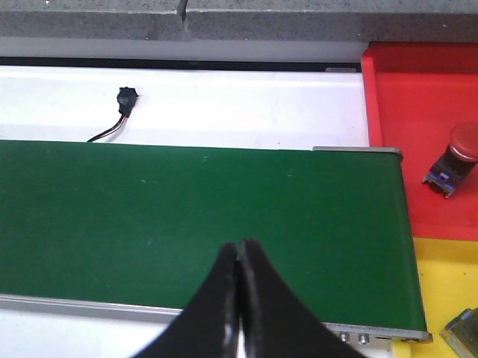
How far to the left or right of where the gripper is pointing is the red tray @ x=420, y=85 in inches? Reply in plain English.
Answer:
Probably 8.6 in right.
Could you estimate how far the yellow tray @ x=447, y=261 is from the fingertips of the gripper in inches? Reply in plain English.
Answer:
roughly 11.5 in
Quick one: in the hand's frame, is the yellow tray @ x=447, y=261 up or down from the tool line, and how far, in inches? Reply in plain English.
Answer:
Move the gripper 4.9 in down.
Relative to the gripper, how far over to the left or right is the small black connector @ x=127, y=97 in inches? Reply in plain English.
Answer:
5.7 in left, roughly.
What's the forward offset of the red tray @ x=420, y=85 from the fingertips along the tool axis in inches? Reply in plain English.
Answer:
Around 14.2 in forward.
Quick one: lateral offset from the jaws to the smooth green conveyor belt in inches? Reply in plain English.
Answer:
About 4.5 in left, I think.
